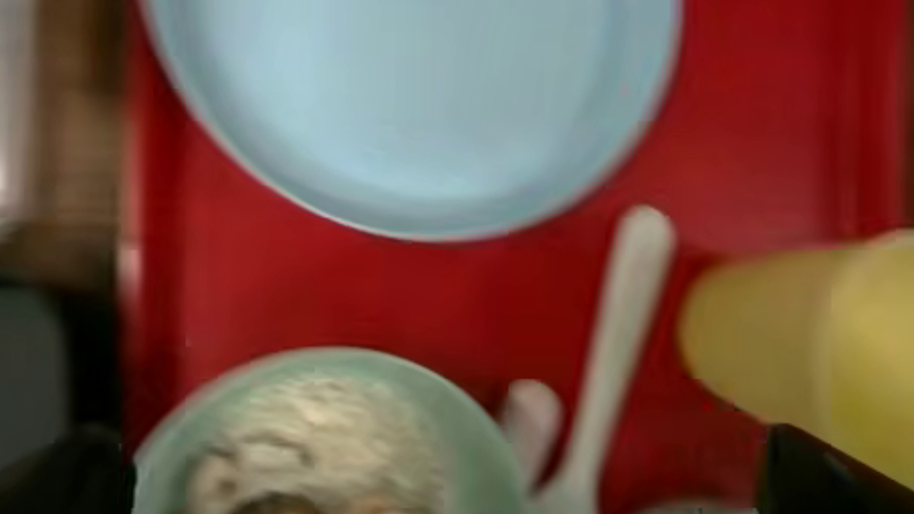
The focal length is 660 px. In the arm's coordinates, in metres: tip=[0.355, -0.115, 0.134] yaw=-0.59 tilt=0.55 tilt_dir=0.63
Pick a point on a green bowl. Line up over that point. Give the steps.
Green bowl: at (436, 400)
Going straight down, the gripper lands at: (361, 345)
Error right in the image ≈ 0.028 m
Error up in the image ≈ -0.021 m
Image right, in the arm's axes = (cos(yaw), sin(yaw)) = (cos(-0.59), sin(-0.59)) = (0.831, -0.556)
Image up, in the arm's axes = (-sin(yaw), cos(yaw)) = (0.556, 0.831)
Move = error right × image right + error up × image up = 0.028 × (0.831, -0.556) + (-0.021) × (0.556, 0.831) = (0.012, -0.033) m
Target = tip + move = (0.355, -0.115) + (0.012, -0.033) = (0.367, -0.148) m
Distance to move = √(0.012² + (-0.033)²) = 0.035 m
Lined up before the move (within 0.02 m)? 0.035 ≥ 0.02, so no
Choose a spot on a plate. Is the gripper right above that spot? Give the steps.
Plate: at (414, 15)
Going straight down, the gripper lands at: (361, 345)
Error right in the image ≈ 0.018 m
Error up in the image ≈ 0.119 m
Image right, in the arm's axes = (cos(yaw), sin(yaw)) = (cos(-0.59), sin(-0.59)) = (0.831, -0.556)
Image up, in the arm's axes = (-sin(yaw), cos(yaw)) = (0.556, 0.831)
Move = error right × image right + error up × image up = 0.018 × (0.831, -0.556) + 0.119 × (0.556, 0.831) = (0.081, 0.089) m
Target = tip + move = (0.355, -0.115) + (0.081, 0.089) = (0.436, -0.026) m
Distance to move = √(0.081² + 0.089²) = 0.120 m
Lined up (within 0.02 m)? 0.120 ≥ 0.02, so no
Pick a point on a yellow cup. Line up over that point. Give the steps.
Yellow cup: at (884, 357)
Going straight down, the gripper lands at: (361, 345)
Error right in the image ≈ 0.168 m
Error up in the image ≈ -0.002 m
Image right, in the arm's axes = (cos(yaw), sin(yaw)) = (cos(-0.59), sin(-0.59)) = (0.831, -0.556)
Image up, in the arm's axes = (-sin(yaw), cos(yaw)) = (0.556, 0.831)
Move = error right × image right + error up × image up = 0.168 × (0.831, -0.556) + (-0.002) × (0.556, 0.831) = (0.138, -0.095) m
Target = tip + move = (0.355, -0.115) + (0.138, -0.095) = (0.493, -0.210) m
Distance to move = √(0.138² + (-0.095)²) = 0.168 m
Lined up before the move (within 0.02 m)? 0.168 ≥ 0.02, so no
